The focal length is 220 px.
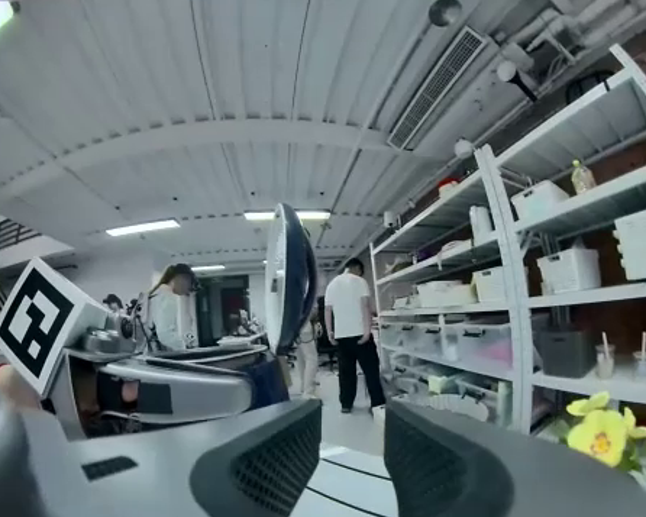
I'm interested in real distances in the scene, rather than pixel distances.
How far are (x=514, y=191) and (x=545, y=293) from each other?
897 mm

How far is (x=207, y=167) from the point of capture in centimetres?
248.9

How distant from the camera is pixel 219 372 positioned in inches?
9.50

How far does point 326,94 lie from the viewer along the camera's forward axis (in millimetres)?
1739

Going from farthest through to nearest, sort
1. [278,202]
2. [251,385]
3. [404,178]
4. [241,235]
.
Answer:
[241,235] → [278,202] → [404,178] → [251,385]

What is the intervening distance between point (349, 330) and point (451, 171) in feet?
6.72

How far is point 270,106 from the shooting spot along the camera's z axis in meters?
1.83

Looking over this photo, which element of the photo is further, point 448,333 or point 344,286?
point 344,286

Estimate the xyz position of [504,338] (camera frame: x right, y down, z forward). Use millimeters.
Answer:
(998, 410, 905)

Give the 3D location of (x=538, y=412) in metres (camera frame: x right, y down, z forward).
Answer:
(1.396, 0.957, 0.792)

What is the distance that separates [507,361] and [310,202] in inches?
129.64

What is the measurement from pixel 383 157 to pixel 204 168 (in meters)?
2.13

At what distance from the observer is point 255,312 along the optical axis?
17.937ft

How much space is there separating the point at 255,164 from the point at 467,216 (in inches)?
93.59

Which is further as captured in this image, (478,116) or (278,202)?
(278,202)

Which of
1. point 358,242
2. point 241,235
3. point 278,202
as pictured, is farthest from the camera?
point 358,242

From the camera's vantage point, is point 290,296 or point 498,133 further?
point 498,133

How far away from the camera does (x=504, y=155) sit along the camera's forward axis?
0.98 m

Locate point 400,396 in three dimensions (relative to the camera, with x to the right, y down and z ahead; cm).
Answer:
(76.5, 137.9, 183.5)

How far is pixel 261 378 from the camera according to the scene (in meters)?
0.27

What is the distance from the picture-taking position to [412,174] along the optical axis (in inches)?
111.61

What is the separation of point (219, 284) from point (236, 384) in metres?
5.79

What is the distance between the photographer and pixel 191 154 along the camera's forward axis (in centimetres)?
223.5
